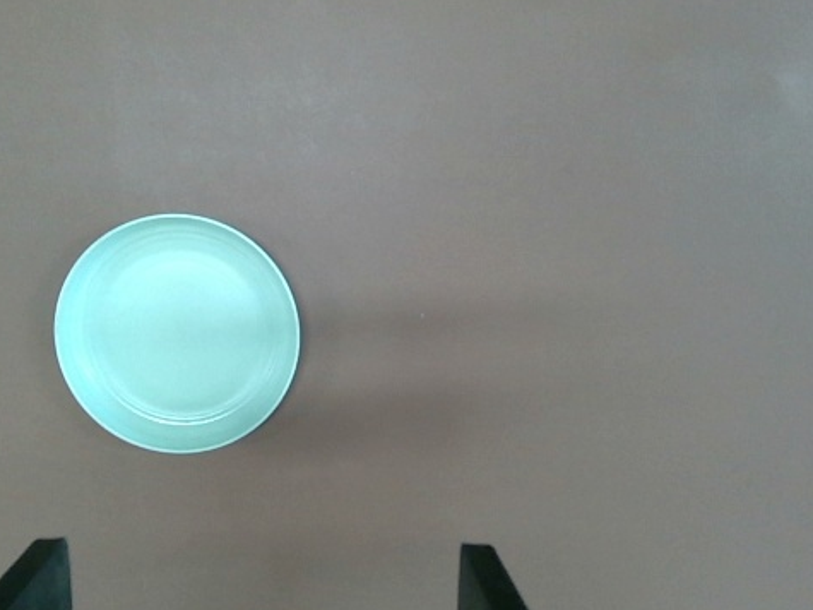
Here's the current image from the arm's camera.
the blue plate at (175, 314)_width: 19.7 centimeters.
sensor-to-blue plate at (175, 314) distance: 55.4 centimeters.
